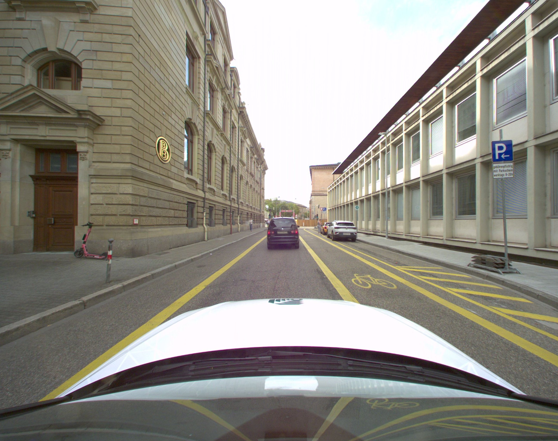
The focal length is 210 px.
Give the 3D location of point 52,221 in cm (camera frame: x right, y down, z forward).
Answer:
(-891, 10, 809)

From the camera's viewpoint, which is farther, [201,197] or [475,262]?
[201,197]

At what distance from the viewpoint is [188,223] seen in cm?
1316

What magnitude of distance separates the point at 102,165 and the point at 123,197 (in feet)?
4.74

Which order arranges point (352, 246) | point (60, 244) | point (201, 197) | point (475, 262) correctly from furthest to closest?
point (201, 197) > point (352, 246) > point (60, 244) > point (475, 262)

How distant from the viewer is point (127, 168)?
305 inches

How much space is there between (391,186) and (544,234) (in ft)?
34.2

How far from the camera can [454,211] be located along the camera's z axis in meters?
10.9

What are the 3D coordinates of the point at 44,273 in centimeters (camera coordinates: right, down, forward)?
(-597, 134, 523)

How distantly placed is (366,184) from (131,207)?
2125 centimetres

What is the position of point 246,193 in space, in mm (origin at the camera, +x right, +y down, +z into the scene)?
(-5416, -3821, 30757)

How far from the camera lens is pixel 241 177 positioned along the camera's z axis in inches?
1128

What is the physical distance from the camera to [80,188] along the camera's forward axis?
24.9 ft

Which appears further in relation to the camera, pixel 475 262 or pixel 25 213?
pixel 25 213

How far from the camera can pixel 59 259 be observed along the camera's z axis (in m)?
6.87

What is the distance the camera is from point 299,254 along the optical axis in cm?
926

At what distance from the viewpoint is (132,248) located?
25.5 ft

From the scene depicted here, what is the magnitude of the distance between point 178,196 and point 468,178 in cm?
1539

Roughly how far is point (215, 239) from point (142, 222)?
7.56m

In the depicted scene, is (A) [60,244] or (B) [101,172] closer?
(B) [101,172]

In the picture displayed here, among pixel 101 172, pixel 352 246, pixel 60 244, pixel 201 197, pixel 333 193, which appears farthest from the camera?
pixel 333 193

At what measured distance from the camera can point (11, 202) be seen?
24.4 feet

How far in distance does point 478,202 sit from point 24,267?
1625 cm
